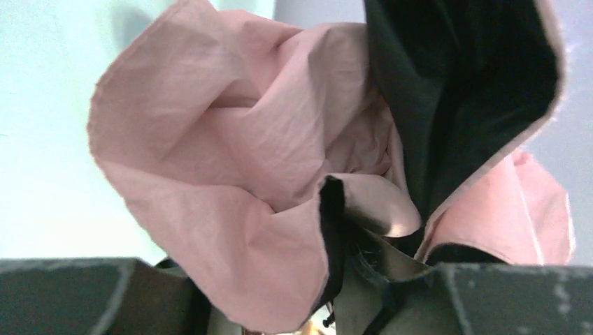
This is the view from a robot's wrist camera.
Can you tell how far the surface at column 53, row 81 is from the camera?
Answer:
It's roughly 0.258 metres from the lens.
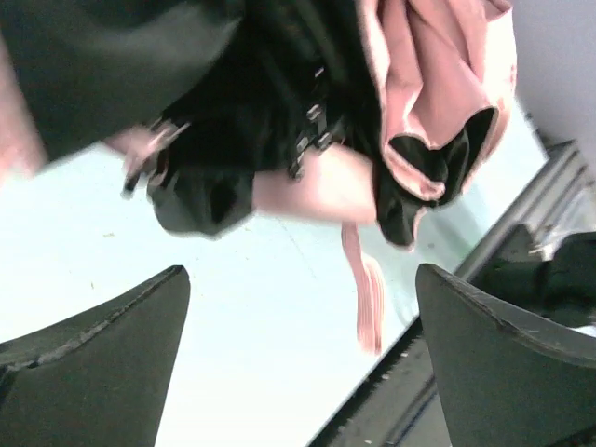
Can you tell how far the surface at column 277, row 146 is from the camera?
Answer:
It's roughly 0.125 metres from the lens.
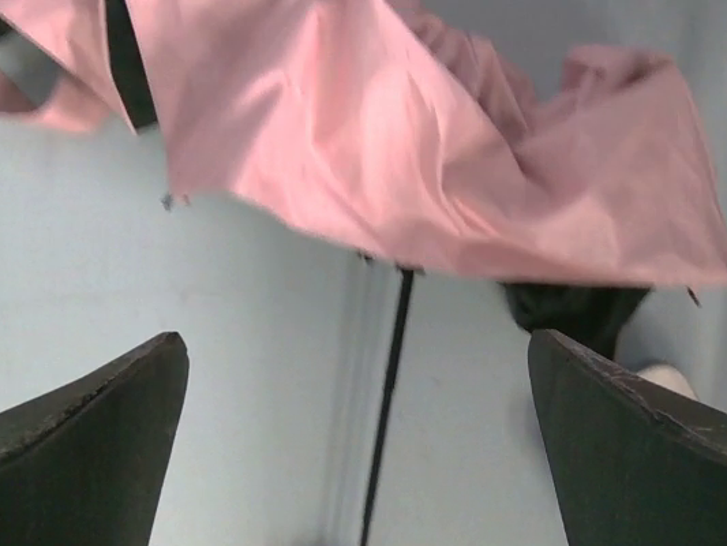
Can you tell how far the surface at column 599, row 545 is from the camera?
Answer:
It's roughly 0.106 metres from the lens.
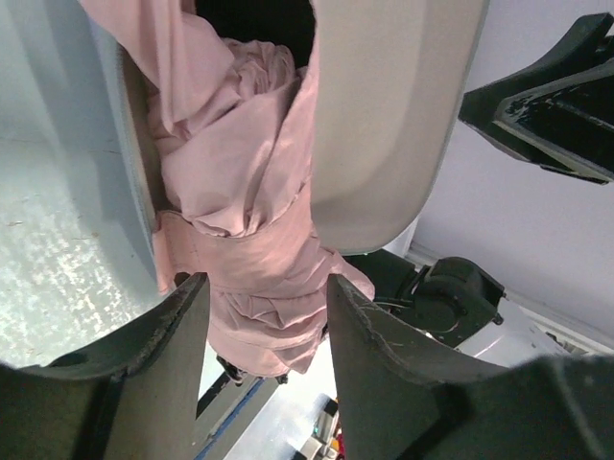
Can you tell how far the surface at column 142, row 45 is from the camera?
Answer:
It's roughly 0.099 metres from the lens.
